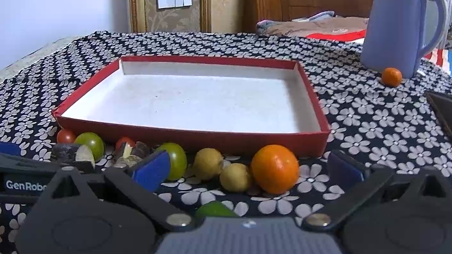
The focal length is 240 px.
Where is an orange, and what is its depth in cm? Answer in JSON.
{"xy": [274, 165], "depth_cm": 18.7}
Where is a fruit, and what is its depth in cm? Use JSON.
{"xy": [176, 154], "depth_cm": 20.4}
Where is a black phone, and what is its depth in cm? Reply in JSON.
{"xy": [450, 123], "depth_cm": 27.5}
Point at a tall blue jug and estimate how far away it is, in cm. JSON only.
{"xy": [395, 41], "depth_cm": 44.7}
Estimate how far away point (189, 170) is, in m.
0.216
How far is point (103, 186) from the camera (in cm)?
7.1
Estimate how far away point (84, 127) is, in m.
0.221
